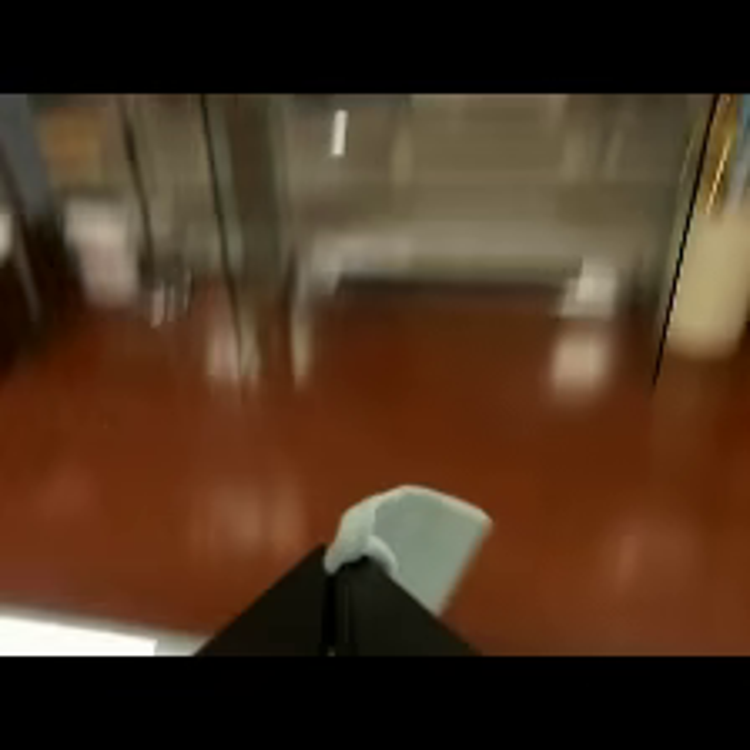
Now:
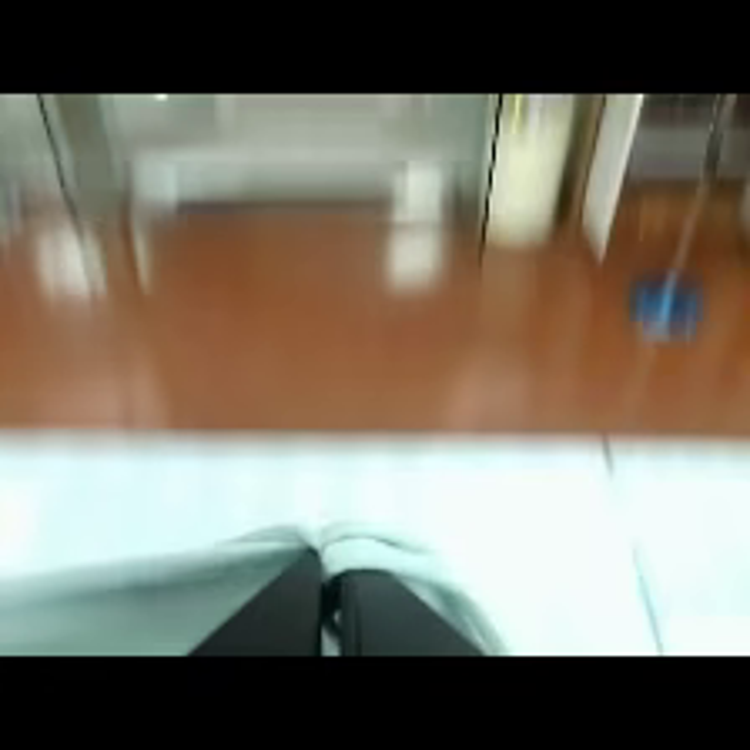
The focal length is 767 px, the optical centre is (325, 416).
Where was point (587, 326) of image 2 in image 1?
out of view
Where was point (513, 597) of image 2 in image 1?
out of view
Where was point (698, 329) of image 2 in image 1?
out of view
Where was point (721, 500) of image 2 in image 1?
out of view
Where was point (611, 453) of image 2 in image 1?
out of view
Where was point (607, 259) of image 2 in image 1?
out of view
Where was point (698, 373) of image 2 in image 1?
out of view
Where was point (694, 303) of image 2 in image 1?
out of view
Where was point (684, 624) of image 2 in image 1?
out of view
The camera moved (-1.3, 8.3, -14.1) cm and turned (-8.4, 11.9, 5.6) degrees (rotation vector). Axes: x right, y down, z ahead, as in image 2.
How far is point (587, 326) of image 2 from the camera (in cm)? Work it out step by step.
Match in image 1: out of view, so can't triangulate
Depth by eye: about 111.8 cm
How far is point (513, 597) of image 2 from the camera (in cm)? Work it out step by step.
Match in image 1: out of view, so can't triangulate
Depth by eye: about 78.6 cm
